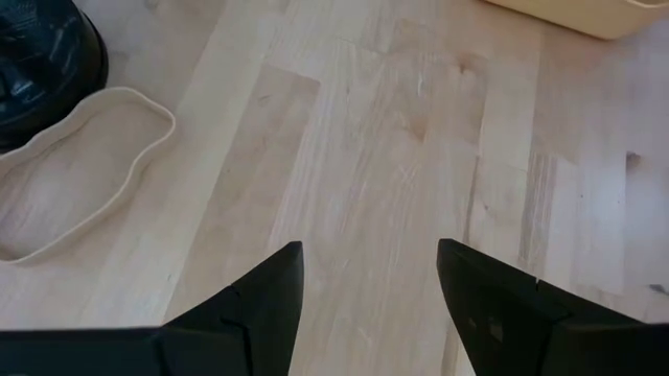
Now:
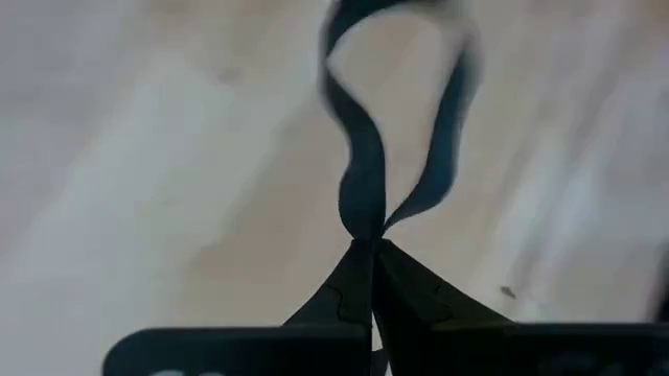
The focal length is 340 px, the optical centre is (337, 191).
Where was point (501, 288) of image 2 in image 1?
out of view
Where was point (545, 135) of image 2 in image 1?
hidden
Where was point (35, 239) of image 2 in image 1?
out of view
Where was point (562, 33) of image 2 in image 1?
[457, 153]
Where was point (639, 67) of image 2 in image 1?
[569, 152]
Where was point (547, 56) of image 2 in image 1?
[445, 188]
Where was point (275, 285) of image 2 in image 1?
out of view
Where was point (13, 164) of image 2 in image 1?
out of view
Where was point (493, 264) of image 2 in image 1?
out of view
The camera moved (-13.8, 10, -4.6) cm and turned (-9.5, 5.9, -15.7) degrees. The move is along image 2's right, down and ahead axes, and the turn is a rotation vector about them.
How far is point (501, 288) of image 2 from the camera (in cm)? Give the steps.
Same point in image 1: out of view, so can't triangulate
Depth by eye ≈ 29.6 cm
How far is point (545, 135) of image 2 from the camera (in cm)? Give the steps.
Same point in image 1: hidden, so can't triangulate
Depth by eye ≈ 31.6 cm
